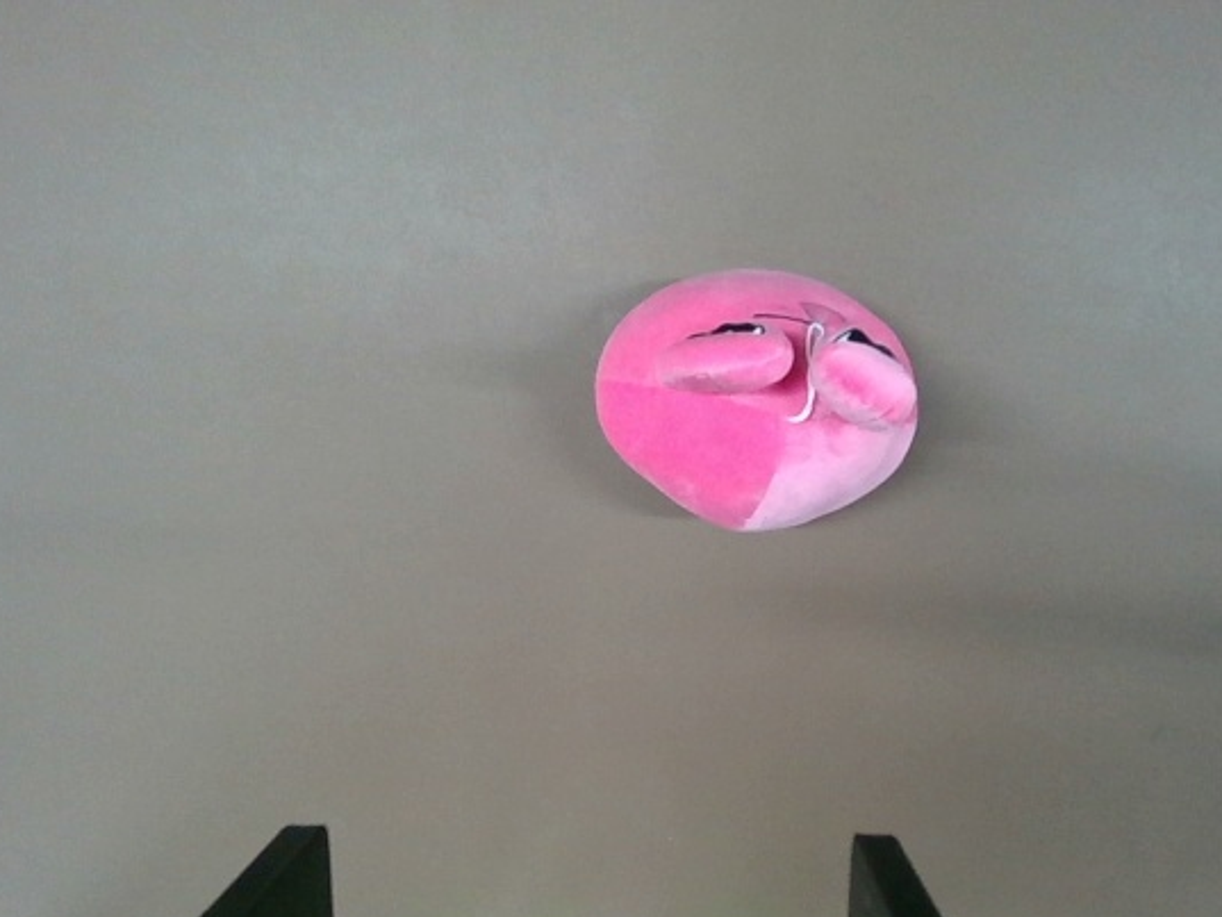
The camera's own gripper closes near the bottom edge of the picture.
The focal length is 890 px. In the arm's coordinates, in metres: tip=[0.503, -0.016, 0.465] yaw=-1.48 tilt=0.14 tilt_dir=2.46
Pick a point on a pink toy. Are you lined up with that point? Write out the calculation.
Pink toy: pixel (754, 392)
Where the gripper would land: (697, 522)
Gap right in the picture ≈ 0.036 m
Gap up in the picture ≈ 0.087 m
Picture right, in the arm's axes = (cos(yaw), sin(yaw)) = (cos(-1.48), sin(-1.48)) = (0.091, -0.996)
Picture up, in the arm's axes = (-sin(yaw), cos(yaw)) = (0.996, 0.091)
Move = gap right × picture right + gap up × picture up = 0.036 × (0.091, -0.996) + 0.087 × (0.996, 0.091) = (0.090, -0.028) m
Goal = tip + move = (0.503, -0.016) + (0.090, -0.028) = (0.593, -0.044) m
Distance to move = √(0.090² + (-0.028)²) = 0.094 m
Lined up (within 0.02 m)? 0.094 ≥ 0.02, so no
